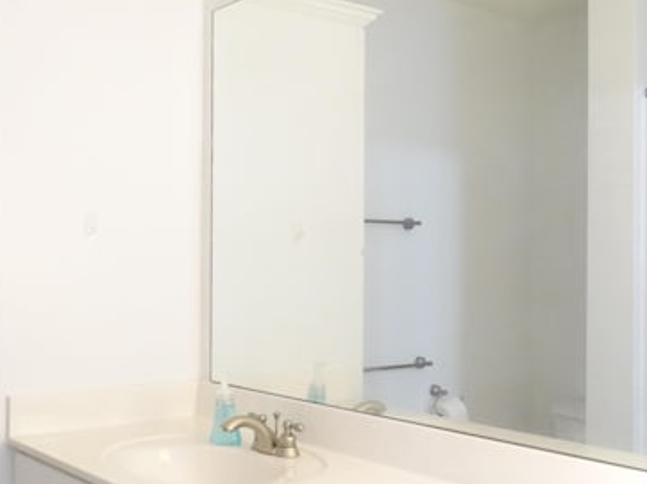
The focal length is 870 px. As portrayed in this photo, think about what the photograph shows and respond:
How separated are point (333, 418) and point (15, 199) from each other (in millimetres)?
908

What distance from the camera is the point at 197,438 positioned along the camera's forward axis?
81.6 inches

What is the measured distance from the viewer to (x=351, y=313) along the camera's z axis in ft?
6.77

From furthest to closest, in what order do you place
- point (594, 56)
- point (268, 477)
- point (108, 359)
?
point (108, 359) > point (268, 477) > point (594, 56)

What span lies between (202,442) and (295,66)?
97 cm

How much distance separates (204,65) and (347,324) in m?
0.83

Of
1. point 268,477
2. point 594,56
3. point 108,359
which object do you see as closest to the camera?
point 594,56

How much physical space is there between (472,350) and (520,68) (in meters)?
0.55

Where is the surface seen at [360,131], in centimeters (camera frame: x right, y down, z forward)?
(9, -26, 205)

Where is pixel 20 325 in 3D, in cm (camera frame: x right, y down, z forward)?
(-72, 20, 204)

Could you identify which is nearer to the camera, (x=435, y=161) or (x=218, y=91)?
(x=435, y=161)

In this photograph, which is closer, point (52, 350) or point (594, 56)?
point (594, 56)

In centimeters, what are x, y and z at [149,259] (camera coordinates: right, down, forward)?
(-46, 5, 226)

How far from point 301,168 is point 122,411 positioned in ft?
2.54

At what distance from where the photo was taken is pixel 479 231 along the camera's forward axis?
1734mm

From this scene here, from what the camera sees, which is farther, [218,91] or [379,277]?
[218,91]

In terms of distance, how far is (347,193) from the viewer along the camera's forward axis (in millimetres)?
2092

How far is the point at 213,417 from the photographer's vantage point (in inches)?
86.9

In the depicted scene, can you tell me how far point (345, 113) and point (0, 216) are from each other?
854mm

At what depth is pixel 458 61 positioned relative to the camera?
178 centimetres

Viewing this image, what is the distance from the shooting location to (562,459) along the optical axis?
150 centimetres

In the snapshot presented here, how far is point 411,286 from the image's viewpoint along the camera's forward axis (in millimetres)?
1916

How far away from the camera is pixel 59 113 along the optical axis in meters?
2.10
